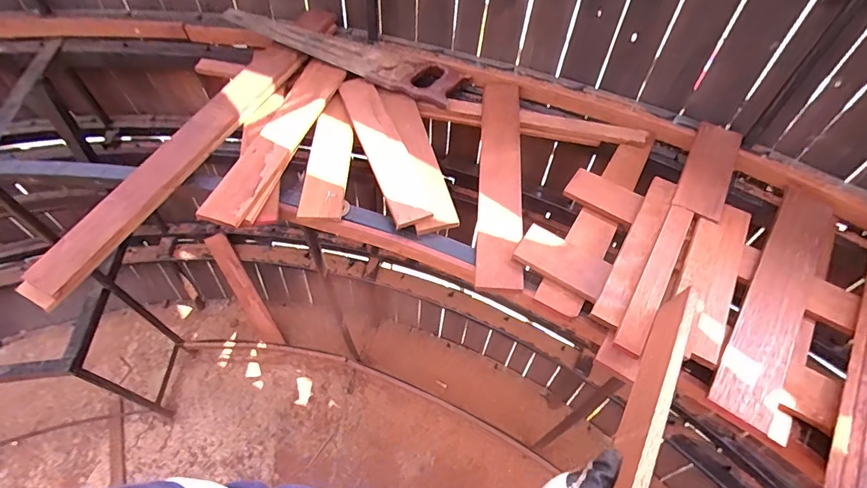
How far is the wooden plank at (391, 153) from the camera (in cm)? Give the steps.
Edge pixels: (354, 78), (417, 222)
Physical size ≈ 25.7 cm
Size in the image = √((417 - 354)² + (222 - 78)²) = 157 px
Focal length ≈ 430 px
Depth = focal length · physical size / size in the image = 430 · 25.7 / 157 = 70.4 cm
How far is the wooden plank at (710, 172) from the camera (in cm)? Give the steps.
Edge pixels: (720, 127), (694, 213)
Physical size ≈ 13.8 cm
Size in the image = √((720 - 694)² + (213 - 127)²) = 90 px
Depth = focal length · physical size / size in the image = 430 · 13.8 / 90 = 65.9 cm
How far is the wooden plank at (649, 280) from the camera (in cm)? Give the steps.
Edge pixels: (682, 207), (625, 349)
Physical size ≈ 19.5 cm
Size in the image = √((682 - 625)² + (349 - 207)²) = 153 px
Depth = focal length · physical size / size in the image = 430 · 19.5 / 153 = 54.8 cm
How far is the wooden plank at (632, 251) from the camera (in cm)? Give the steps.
Edge pixels: (668, 181), (603, 322)
Physical size ≈ 20.9 cm
Size in the image = √((668 - 603)² + (322 - 181)²) = 155 px
Depth = focal length · physical size / size in the image = 430 · 20.9 / 155 = 58.0 cm
